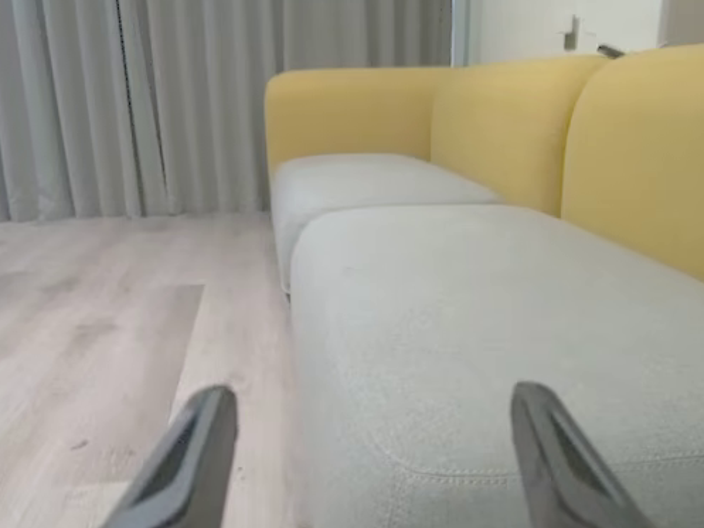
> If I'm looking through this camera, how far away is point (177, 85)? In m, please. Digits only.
3.37
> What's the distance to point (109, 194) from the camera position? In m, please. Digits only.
3.42
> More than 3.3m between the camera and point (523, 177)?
no
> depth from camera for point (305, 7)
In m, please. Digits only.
3.37
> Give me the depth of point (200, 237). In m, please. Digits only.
2.91
